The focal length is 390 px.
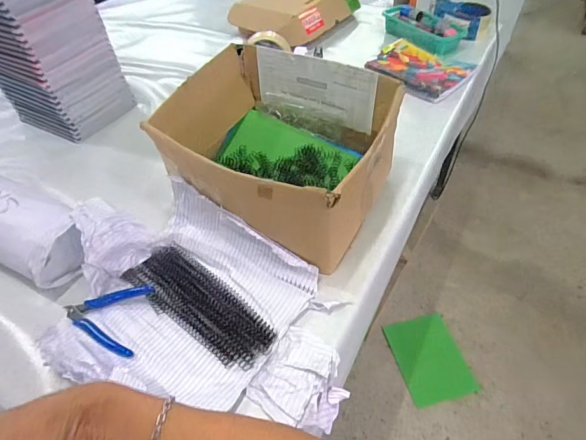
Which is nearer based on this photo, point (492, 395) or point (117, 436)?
point (117, 436)

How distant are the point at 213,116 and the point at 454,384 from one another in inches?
41.91

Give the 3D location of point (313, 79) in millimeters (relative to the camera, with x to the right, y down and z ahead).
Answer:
(31, -218, 602)

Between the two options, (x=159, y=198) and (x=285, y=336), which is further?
(x=159, y=198)

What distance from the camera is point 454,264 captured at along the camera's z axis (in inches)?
57.77

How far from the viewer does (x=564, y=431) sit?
1.075m

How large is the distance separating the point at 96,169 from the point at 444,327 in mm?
1145

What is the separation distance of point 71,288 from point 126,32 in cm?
82.1

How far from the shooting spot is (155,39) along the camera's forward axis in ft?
3.410

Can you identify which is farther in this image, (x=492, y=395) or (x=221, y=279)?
(x=492, y=395)

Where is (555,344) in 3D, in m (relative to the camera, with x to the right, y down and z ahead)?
(0.836, 0.398, 1.232)

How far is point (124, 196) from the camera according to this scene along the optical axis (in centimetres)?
65.0

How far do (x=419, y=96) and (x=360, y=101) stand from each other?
0.843ft

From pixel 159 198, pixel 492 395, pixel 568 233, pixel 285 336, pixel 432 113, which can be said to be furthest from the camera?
pixel 568 233

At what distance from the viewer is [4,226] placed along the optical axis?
1.627 ft

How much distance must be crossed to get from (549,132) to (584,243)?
2.053 ft

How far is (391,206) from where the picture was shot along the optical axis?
59.8cm

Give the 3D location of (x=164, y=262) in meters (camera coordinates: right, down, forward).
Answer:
(-0.179, 0.059, 0.540)

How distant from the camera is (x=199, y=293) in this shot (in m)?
0.507

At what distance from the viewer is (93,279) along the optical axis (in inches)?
19.36

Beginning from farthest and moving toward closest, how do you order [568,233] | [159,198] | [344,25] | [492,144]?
[492,144] > [568,233] > [344,25] > [159,198]

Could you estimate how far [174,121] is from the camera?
1.877ft

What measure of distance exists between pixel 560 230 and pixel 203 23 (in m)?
1.511
